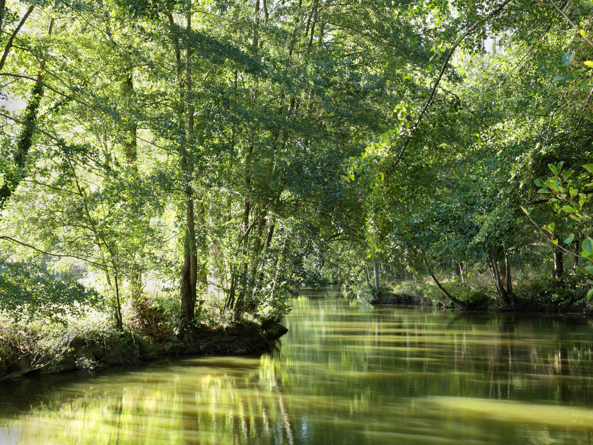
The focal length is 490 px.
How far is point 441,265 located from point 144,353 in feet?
51.5

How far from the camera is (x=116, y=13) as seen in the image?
419 inches

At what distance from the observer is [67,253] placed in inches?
478

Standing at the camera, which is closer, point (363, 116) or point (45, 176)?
point (45, 176)

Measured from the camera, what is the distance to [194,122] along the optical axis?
14.1 metres

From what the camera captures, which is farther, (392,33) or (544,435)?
(392,33)

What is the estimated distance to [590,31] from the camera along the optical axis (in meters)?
7.32

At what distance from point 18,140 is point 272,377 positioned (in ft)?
25.1

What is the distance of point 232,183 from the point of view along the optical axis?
539 inches

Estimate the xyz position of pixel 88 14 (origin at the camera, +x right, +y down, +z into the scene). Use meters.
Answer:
(-4.14, -4.13, 9.74)

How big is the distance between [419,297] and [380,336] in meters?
13.7

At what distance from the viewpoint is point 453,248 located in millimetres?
14763

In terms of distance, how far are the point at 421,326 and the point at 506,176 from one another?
11.6m

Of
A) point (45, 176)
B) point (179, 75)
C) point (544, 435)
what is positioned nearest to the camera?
point (544, 435)

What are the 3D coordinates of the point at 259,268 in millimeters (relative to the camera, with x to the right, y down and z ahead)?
(-1170, 1449, 15415)

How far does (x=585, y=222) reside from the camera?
8.40ft

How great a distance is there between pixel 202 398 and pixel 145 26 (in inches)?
345

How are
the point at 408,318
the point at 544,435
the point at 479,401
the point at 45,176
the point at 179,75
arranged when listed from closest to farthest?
the point at 544,435, the point at 479,401, the point at 45,176, the point at 179,75, the point at 408,318

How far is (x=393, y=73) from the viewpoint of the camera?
15.6 meters

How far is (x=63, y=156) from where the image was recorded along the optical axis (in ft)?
33.3

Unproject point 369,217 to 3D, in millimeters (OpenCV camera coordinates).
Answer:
(675, -42, 4535)

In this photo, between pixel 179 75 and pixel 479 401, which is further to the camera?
pixel 179 75

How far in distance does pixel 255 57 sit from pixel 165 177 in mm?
3873
